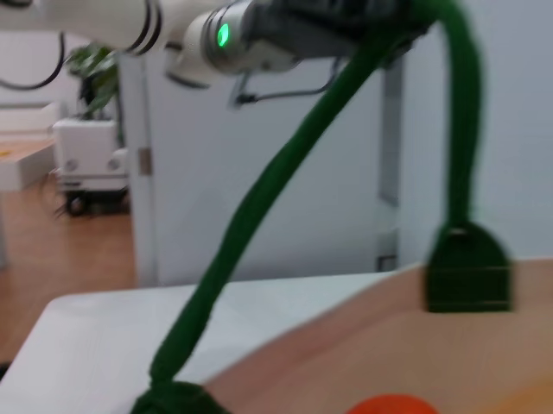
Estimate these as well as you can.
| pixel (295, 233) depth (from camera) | 82.5 cm |
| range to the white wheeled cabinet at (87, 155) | 276.4 cm |
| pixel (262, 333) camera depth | 62.8 cm |
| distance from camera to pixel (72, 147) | 273.8 cm |
